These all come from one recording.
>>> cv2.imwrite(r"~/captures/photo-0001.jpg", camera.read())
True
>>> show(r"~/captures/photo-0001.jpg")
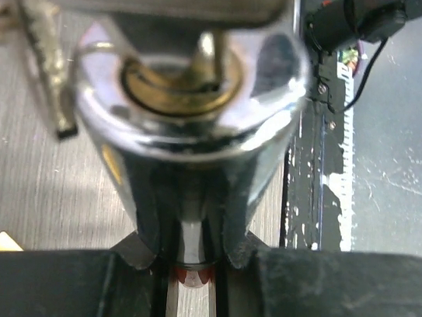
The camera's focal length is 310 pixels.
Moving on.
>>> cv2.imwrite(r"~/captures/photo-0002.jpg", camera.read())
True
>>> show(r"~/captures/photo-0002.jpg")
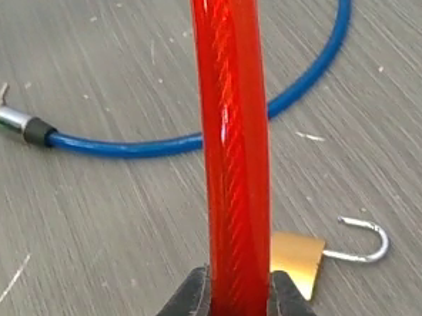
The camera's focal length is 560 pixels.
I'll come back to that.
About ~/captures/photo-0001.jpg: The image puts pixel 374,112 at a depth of 51.4cm.
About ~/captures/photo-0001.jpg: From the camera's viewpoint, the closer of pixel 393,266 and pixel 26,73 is pixel 393,266.
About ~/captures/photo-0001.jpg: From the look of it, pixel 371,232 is 47.9cm from the camera.
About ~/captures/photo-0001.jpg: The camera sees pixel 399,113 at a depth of 54.9cm.
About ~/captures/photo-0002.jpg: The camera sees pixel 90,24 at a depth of 61.7cm.
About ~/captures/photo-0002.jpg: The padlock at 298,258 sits 38.2cm from the camera.
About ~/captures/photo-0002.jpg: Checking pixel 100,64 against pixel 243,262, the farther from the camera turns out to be pixel 100,64.
